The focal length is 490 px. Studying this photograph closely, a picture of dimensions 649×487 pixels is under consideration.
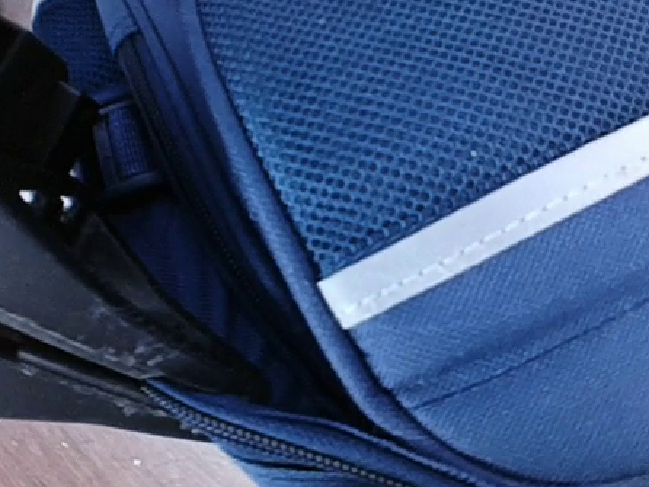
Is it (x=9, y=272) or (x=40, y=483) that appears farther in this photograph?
(x=40, y=483)

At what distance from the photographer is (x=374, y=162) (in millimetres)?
81

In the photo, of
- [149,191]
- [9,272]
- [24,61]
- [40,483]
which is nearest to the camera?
[9,272]

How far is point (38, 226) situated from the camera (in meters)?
0.077

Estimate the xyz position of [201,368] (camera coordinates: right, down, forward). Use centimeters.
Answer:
(-2.4, 2.4, 9.2)

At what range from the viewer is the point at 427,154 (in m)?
0.079

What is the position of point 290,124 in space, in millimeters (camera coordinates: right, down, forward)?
(-6, -21, 85)

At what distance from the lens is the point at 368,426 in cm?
8.6

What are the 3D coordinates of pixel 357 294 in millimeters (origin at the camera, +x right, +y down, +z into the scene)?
(5, 8, 81)

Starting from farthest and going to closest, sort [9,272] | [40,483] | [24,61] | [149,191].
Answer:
[40,483], [149,191], [24,61], [9,272]

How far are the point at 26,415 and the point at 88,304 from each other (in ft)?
0.084

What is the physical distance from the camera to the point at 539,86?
74 millimetres

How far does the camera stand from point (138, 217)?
122 millimetres

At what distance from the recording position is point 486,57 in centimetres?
7.6

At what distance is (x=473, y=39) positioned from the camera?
7.7 centimetres

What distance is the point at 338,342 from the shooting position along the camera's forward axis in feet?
0.271

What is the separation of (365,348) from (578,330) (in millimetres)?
36

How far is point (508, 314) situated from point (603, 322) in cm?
1.7

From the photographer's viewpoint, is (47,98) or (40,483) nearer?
(47,98)

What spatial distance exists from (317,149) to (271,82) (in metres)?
0.017

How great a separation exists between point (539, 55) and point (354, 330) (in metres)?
0.056

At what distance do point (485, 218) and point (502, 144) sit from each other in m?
0.013

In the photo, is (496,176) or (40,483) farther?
(40,483)
